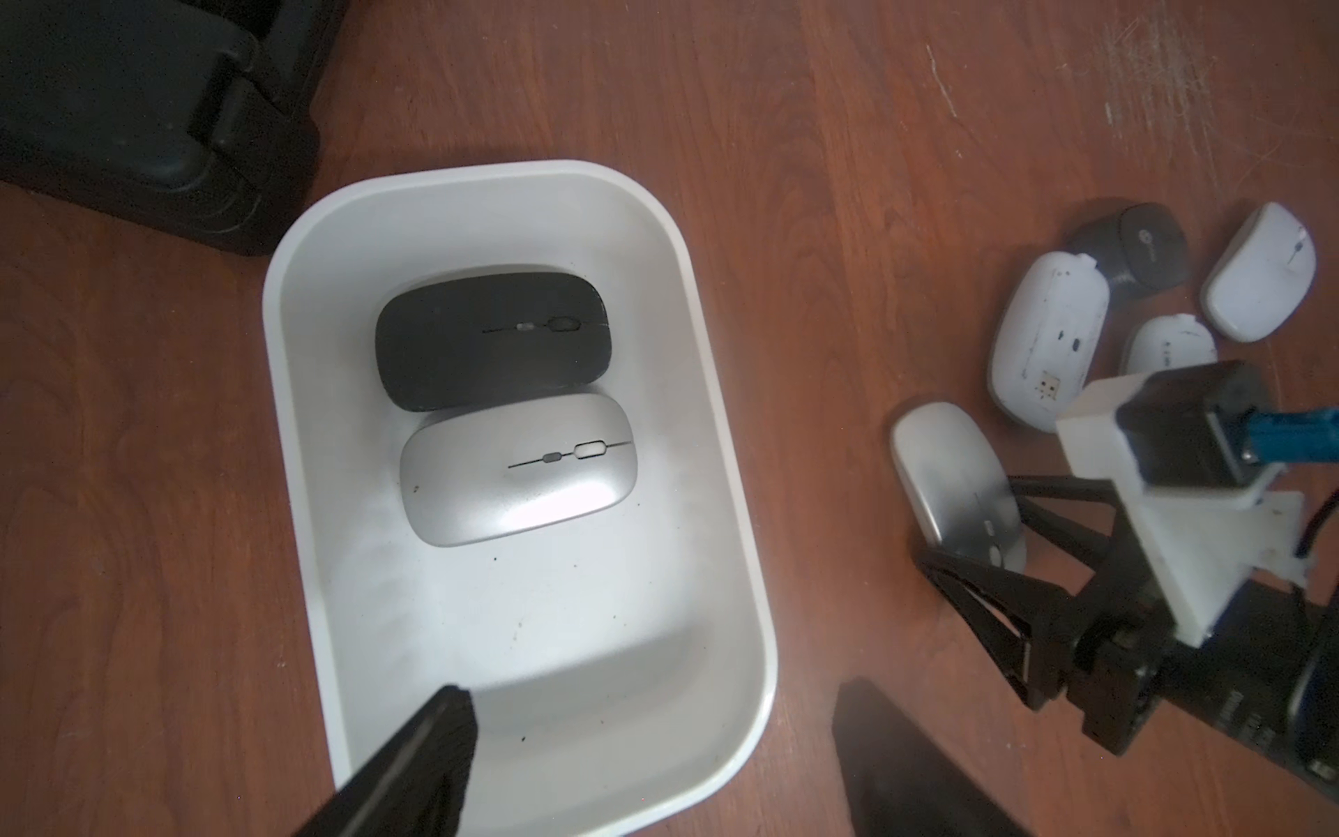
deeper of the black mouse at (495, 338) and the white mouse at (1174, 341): the white mouse
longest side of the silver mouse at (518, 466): 0.107 m
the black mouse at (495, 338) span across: 0.058 m
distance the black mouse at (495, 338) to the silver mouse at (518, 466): 0.058 m
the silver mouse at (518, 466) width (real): 0.055 m
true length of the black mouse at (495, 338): 0.109 m
